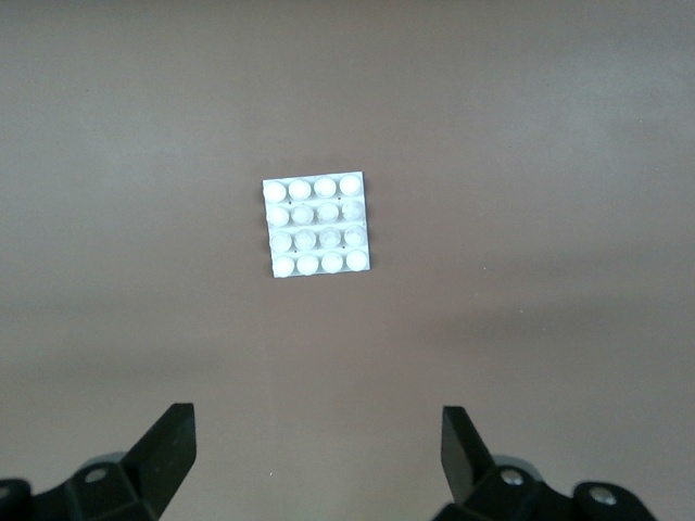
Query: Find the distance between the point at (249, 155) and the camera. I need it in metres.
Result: Around 0.536 metres.
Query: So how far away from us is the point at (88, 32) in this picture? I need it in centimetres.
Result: The point at (88, 32) sits about 51.0 centimetres away.
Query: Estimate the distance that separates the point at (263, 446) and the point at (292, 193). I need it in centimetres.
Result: About 36.6 centimetres.
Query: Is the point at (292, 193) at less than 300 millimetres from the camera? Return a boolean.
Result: False
